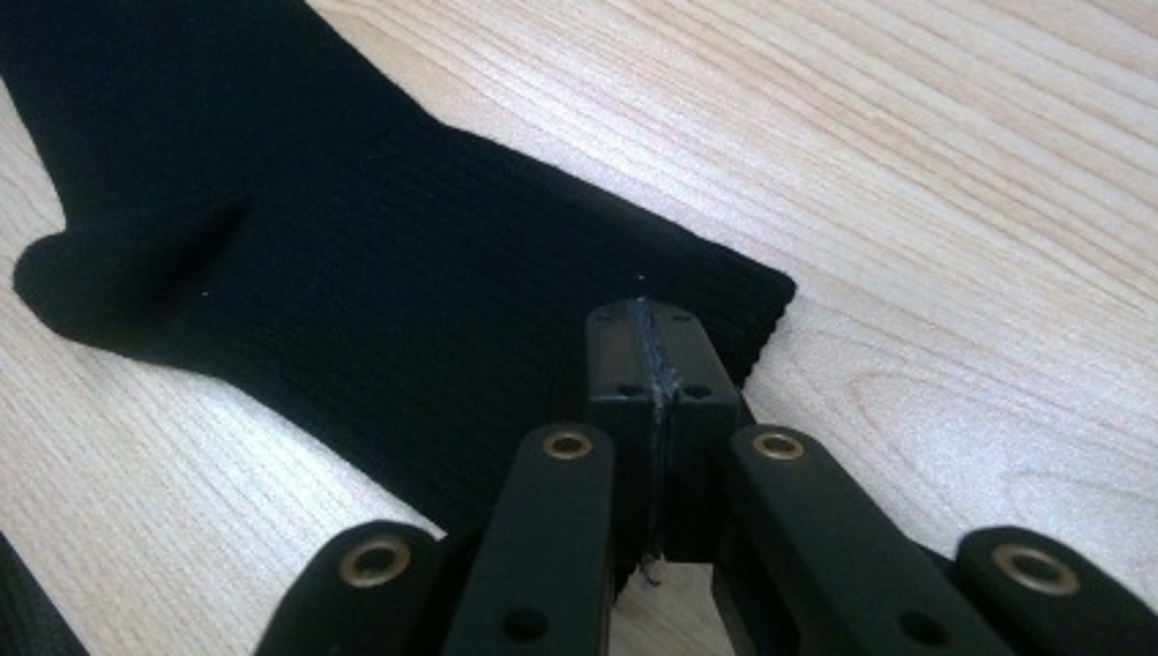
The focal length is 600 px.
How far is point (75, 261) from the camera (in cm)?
12.4
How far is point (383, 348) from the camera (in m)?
0.121
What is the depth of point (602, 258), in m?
0.124
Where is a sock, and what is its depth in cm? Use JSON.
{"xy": [315, 250], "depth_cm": 13.0}
